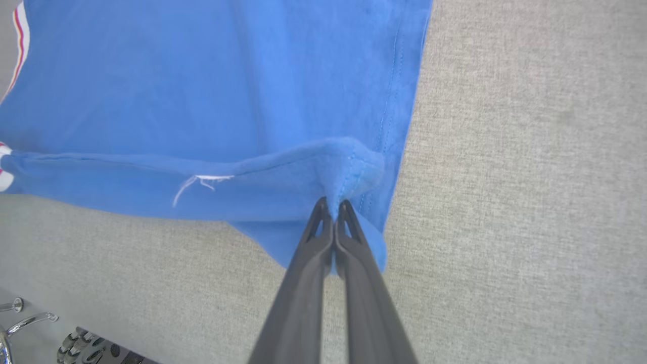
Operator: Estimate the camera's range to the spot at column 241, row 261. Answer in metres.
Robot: It's roughly 0.176 m from the lens.
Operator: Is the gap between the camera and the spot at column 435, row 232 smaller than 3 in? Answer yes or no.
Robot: No.
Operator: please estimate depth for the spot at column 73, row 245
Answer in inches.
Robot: I'd estimate 8.6 in.
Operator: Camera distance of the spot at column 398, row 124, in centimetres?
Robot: Close to 15.5 cm.
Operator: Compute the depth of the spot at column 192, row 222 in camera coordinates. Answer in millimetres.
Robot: 187 mm from the camera.
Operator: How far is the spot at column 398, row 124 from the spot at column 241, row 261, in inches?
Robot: Somewhere around 5.6 in.
